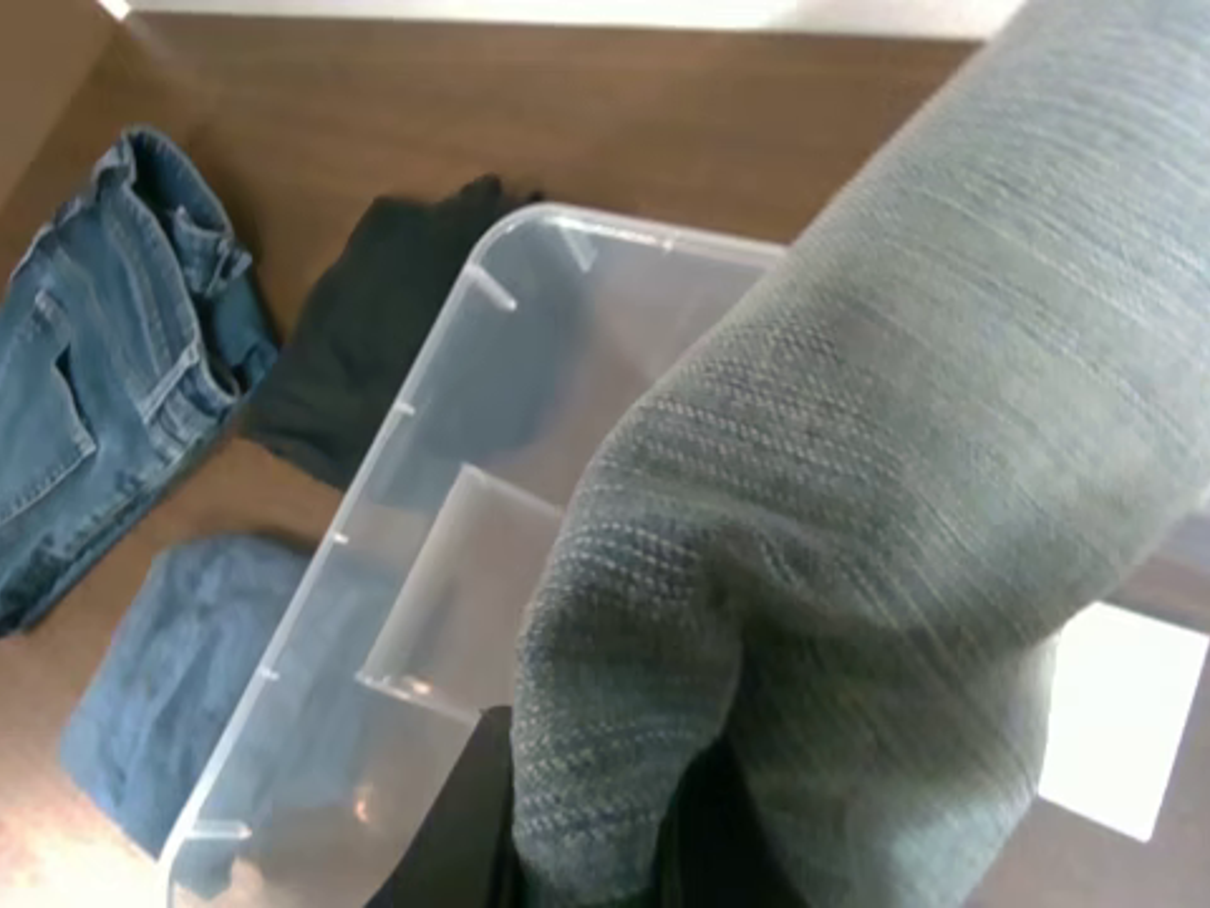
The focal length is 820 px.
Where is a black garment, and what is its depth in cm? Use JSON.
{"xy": [321, 399], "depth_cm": 48.3}
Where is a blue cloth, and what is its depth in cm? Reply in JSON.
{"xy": [142, 732], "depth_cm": 40.4}
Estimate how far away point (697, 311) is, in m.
0.301
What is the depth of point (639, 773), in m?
0.074
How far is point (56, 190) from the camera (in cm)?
74.1
